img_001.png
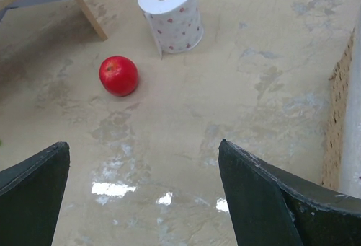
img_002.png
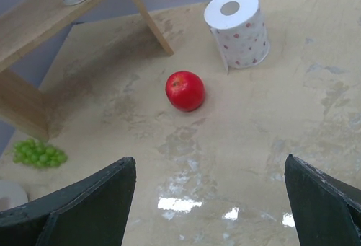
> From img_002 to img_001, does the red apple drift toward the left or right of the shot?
Left
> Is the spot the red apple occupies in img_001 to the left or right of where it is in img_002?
Left
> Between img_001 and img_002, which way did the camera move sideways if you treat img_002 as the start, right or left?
Right
